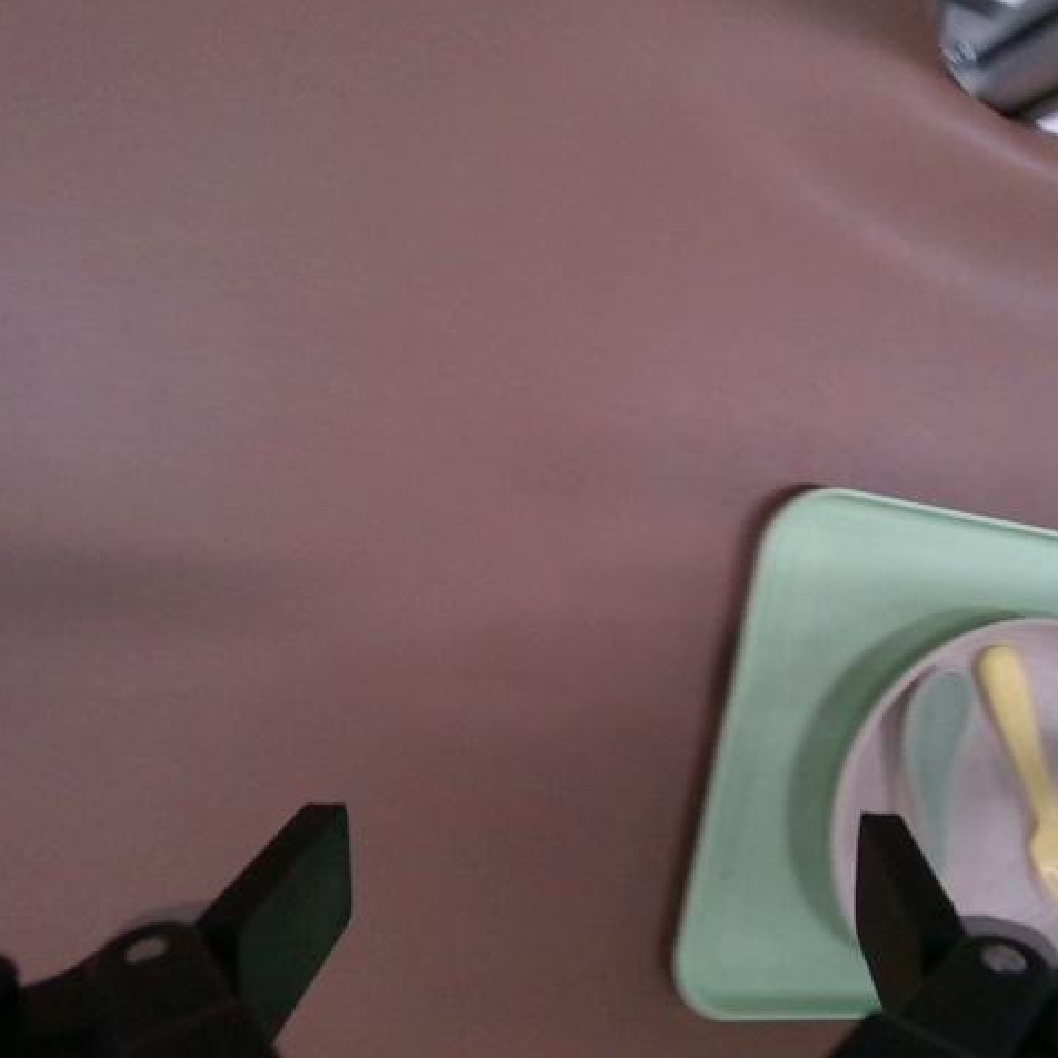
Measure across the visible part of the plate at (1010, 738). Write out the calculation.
Actual span ≈ 15.9 cm
Edges: (983, 915), (1029, 618)
Apparent span = √((1029 - 983)² + (915 - 618)²) = 301 px
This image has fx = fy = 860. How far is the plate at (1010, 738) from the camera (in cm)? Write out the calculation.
Depth = focal length · actual span / apparent span = 860 · 15.9 / 301 = 45.4 cm
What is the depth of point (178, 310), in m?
0.323
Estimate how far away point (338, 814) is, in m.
0.150
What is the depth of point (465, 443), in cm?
35.8
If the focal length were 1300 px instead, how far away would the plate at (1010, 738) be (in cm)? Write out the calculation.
Depth = focal length · actual span / apparent span = 1300 · 15.9 / 301 = 68.7 cm
